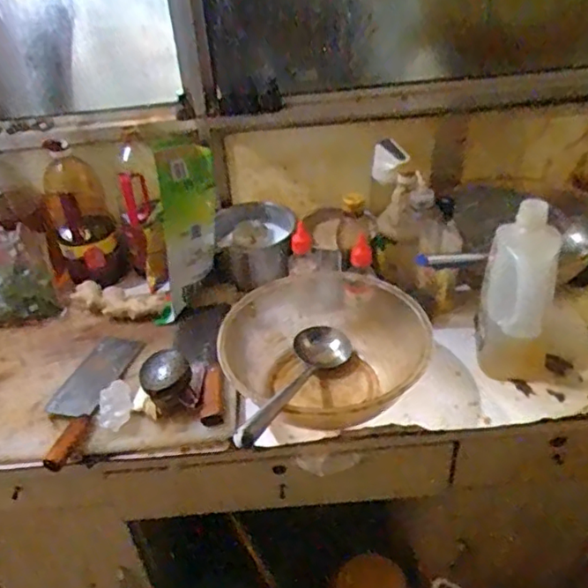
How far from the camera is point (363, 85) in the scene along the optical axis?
1106mm

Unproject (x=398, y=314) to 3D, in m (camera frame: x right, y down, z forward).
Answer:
(0.158, 0.031, 0.912)

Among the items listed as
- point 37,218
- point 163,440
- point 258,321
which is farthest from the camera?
point 37,218

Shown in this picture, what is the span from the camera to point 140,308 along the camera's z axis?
104.6 centimetres

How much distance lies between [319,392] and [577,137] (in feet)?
2.287

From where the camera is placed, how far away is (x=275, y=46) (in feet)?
3.442

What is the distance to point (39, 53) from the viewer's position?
3.859ft

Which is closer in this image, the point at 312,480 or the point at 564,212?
the point at 312,480

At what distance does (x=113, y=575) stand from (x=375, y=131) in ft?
3.174

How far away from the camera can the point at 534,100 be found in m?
1.131

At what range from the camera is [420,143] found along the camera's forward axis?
3.796ft

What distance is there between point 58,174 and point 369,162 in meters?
0.575

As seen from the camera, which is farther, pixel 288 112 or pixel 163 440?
pixel 288 112

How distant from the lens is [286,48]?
41.62 inches

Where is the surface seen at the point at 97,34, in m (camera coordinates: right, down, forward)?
(-0.369, -0.484, 1.121)

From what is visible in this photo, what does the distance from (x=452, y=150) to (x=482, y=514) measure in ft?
2.277

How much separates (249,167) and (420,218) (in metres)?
0.388

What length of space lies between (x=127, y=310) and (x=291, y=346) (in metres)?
0.306

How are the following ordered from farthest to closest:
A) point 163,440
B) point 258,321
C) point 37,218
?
point 37,218 → point 258,321 → point 163,440

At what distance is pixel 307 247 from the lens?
1.039m

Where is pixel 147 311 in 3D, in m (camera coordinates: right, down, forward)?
(-0.260, 0.031, 1.043)

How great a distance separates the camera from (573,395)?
869 mm

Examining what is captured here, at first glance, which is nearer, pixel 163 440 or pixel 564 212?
pixel 163 440
